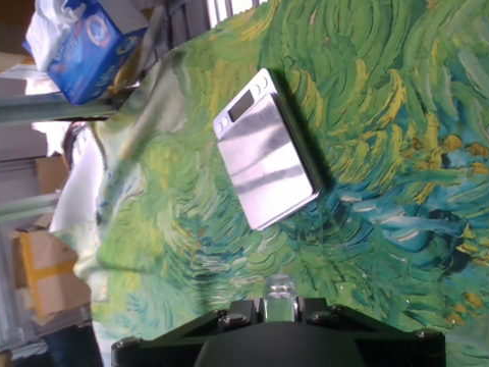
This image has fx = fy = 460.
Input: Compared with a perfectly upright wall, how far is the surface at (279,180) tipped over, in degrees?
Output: 88
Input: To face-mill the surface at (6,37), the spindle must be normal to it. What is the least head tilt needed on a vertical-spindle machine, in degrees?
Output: 87
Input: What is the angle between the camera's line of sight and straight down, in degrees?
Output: 53
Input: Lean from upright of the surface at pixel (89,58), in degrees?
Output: 65
